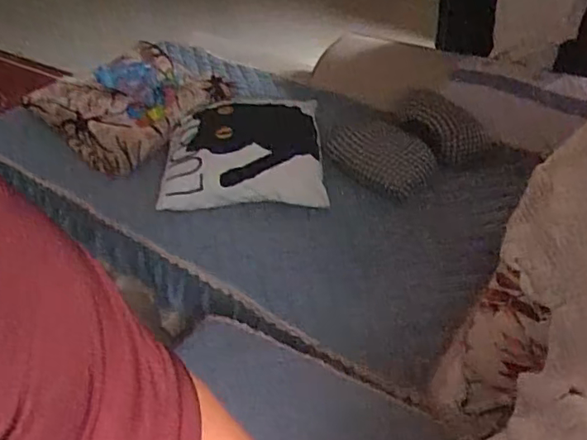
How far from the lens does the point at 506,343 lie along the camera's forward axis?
2.988ft

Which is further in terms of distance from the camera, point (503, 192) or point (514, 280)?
point (503, 192)

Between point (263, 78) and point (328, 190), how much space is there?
0.531 metres

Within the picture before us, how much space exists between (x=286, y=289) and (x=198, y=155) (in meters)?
0.349

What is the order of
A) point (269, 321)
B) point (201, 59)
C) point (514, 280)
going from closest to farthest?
point (514, 280), point (269, 321), point (201, 59)

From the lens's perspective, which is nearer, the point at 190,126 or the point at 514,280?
the point at 514,280

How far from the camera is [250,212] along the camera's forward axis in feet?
4.086

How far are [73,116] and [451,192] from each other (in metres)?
0.886

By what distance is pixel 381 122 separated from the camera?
1.344 meters

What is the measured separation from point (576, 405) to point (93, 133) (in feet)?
3.532

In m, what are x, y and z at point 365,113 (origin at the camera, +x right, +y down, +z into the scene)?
(0.173, -0.257, 1.378)

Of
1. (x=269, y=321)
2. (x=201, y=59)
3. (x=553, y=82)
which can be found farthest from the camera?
(x=201, y=59)

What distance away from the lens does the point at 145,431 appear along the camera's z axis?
0.725ft

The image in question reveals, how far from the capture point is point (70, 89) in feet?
4.526

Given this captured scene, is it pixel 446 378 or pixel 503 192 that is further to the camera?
pixel 503 192

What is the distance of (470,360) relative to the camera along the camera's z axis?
3.197 feet

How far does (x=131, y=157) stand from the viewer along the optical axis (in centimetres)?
126.3

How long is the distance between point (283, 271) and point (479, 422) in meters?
0.490

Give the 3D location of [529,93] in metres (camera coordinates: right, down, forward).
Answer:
(0.554, -0.296, 1.335)

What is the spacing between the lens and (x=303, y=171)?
1.252 metres

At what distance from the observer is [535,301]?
86.5cm

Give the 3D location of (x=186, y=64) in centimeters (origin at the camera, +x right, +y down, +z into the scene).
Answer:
(-29.6, -42.9, 157.5)

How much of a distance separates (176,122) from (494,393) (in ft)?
2.863
